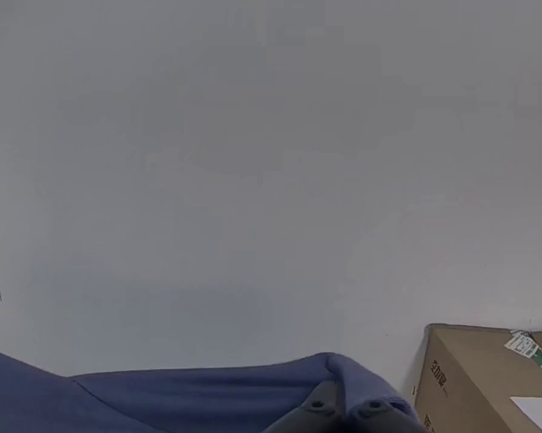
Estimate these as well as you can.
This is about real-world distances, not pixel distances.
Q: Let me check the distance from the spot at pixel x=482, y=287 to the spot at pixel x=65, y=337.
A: around 111.3 cm
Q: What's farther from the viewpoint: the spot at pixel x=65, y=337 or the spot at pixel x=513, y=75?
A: the spot at pixel x=65, y=337
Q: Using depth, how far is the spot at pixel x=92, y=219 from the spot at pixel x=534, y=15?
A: around 124.9 cm
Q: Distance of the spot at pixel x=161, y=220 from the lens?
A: around 78.1 cm
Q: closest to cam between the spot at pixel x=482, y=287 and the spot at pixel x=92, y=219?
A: the spot at pixel x=482, y=287
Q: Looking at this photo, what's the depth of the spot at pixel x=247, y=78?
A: around 73.6 cm
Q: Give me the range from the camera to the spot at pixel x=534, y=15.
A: around 62.0 cm
